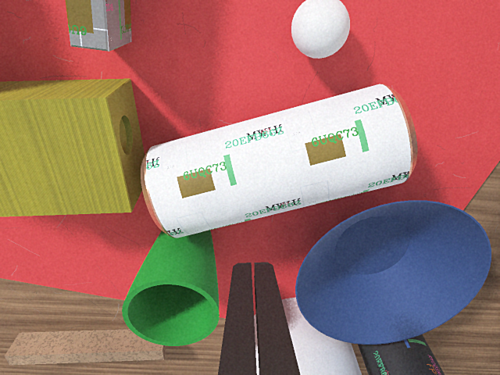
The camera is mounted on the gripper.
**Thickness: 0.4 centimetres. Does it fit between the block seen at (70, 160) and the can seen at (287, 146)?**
Yes

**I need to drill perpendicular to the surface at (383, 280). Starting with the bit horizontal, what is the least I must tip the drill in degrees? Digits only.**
45

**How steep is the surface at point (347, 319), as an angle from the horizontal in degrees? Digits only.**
46

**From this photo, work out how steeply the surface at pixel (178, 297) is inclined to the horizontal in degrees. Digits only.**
83

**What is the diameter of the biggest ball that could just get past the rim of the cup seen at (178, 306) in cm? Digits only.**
4.6

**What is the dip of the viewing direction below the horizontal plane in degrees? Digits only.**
60

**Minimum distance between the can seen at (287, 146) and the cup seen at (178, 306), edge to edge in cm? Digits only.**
0.5

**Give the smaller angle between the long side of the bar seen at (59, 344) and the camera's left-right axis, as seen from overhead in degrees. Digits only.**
0

